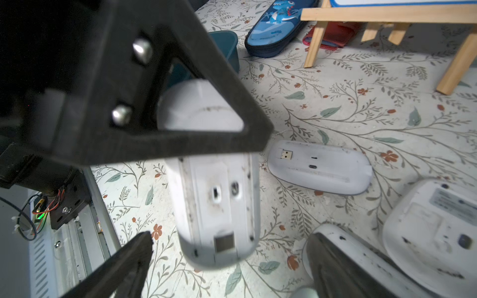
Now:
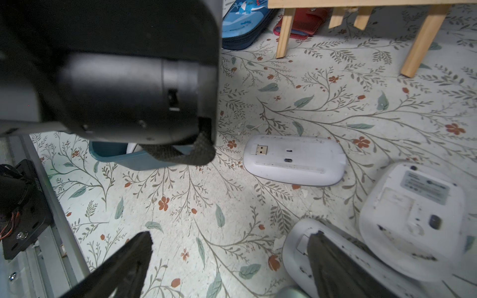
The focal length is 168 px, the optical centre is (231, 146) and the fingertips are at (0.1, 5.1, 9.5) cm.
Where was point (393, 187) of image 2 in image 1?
[421, 203]
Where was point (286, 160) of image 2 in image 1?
[310, 166]
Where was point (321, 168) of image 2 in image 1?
[346, 177]
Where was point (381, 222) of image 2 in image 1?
[406, 235]
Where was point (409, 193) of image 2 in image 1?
[438, 210]
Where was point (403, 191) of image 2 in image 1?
[431, 208]
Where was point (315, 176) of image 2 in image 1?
[339, 184]
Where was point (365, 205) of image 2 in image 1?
[390, 218]
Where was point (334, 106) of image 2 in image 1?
[362, 118]
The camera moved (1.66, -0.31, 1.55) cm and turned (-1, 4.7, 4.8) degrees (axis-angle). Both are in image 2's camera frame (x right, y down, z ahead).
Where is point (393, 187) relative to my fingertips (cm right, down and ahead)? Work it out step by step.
Same point in image 1: (421, 203)
Lens distortion: small
Corrected for the turn = (421, 203) rotated by (1, -4.7, -4.8) degrees = (395, 181)
Parallax in y = 181 - 187 = -6 px, too small to triangulate
Depth ≈ 15.0 cm
Right of the camera ≈ 14.6 cm
Down from the camera ≈ 3.5 cm
Offset = (right, down, depth) - fingertips = (14.6, 3.5, 15.0) - (0.1, 5.1, 9.5) = (14.5, -1.6, 5.5) cm
If I closed now, would that point be between the fingertips? no
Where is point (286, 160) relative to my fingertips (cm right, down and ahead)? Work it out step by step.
Same point in image 1: (310, 166)
Lens distortion: small
Corrected for the turn = (310, 166) rotated by (1, -4.7, -4.8) degrees = (295, 157)
Parallax in x = 295 - 286 = 9 px, too small to triangulate
Depth ≈ 18.9 cm
Right of the camera = (x - centre x) · depth / focal length = (286 - 231) · 18.9 / 168 = 6.2 cm
Down from the camera = (y - centre y) · depth / focal length = (160 - 146) · 18.9 / 168 = 1.6 cm
Offset = (right, down, depth) - fingertips = (6.2, 1.6, 18.9) - (0.1, 5.1, 9.5) = (6.1, -3.5, 9.4) cm
If I closed now, would that point be between the fingertips? no
